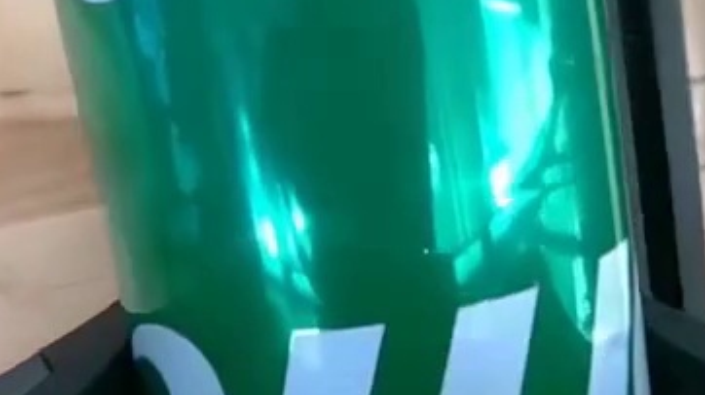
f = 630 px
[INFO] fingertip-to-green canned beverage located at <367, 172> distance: 5.3 centimetres
